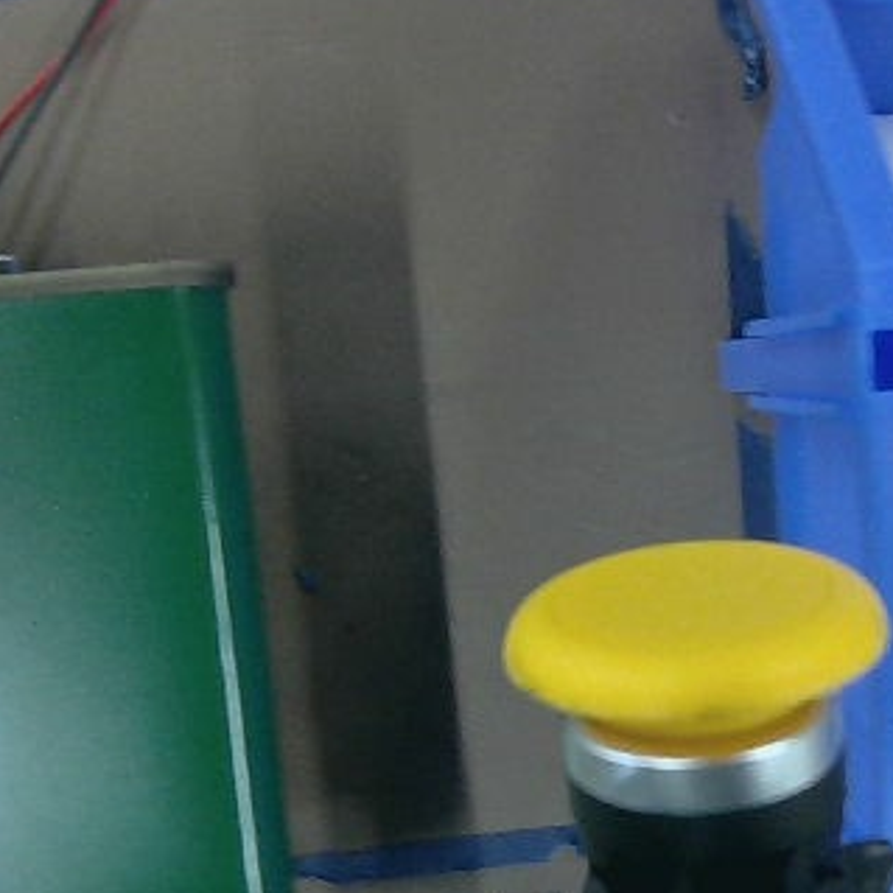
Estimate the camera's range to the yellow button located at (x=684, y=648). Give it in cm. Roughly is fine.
Its depth is about 13 cm.

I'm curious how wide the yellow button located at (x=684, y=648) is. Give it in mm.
Roughly 41 mm.

